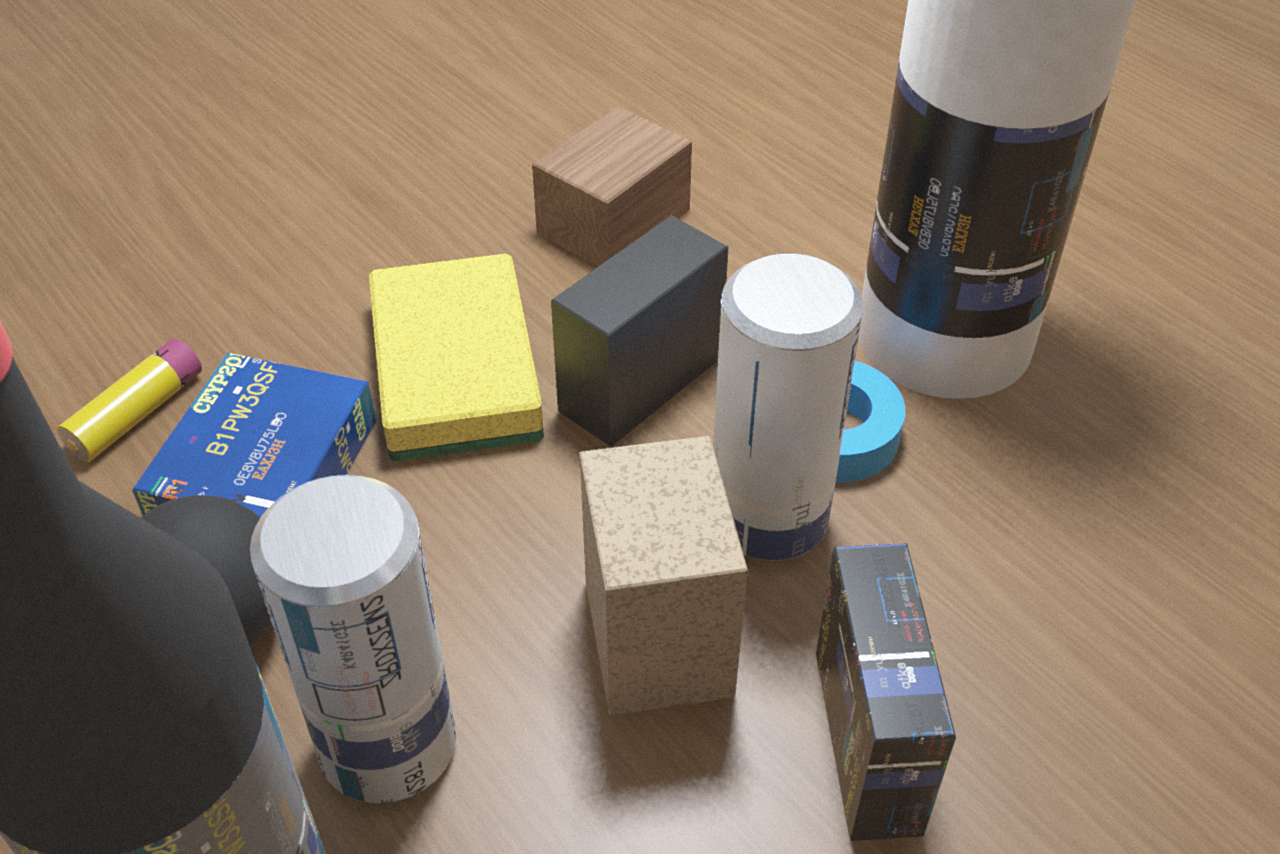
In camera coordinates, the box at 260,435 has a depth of six hundred five millimetres.
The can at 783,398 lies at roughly five hundred sixteen millimetres from the camera.
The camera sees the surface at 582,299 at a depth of six hundred two millimetres.
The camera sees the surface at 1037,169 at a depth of five hundred sixty-four millimetres.
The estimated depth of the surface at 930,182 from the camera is five hundred eighty-three millimetres.
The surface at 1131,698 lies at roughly five hundred forty-seven millimetres from the camera.
